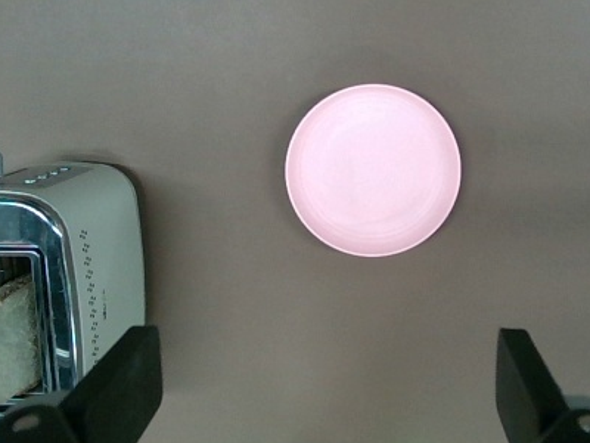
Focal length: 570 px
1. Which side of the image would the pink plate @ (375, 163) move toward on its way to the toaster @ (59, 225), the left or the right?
Left.
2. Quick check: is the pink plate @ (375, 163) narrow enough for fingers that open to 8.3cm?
No.
